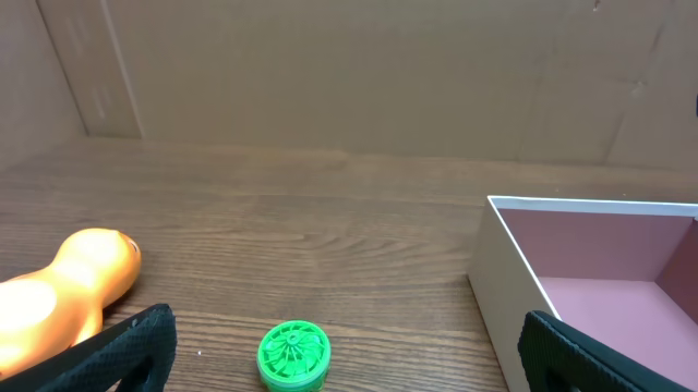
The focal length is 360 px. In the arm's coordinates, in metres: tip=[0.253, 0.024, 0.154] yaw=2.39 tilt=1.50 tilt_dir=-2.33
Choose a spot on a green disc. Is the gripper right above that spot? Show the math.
Green disc: pixel (295, 353)
Spot straight below the gripper: below the picture
Offset right in the picture ≈ -0.032 m
Offset up in the picture ≈ 0.090 m
Picture right, in the arm's axes = (cos(yaw), sin(yaw)) = (cos(2.39), sin(2.39)) = (-0.731, 0.683)
Picture up, in the arm's axes = (-sin(yaw), cos(yaw)) = (-0.683, -0.731)
Move = offset right * picture right + offset up * picture up = -0.032 * (-0.731, 0.683) + 0.090 * (-0.683, -0.731) = (-0.038, -0.088) m
Target = tip + move = (0.253, 0.024) + (-0.038, -0.088) = (0.215, -0.064) m
Distance to move = sqrt((-0.038)^2 + (-0.088)^2) = 0.096 m
Lined up (within 0.02 m)? 0.096 >= 0.02, so no
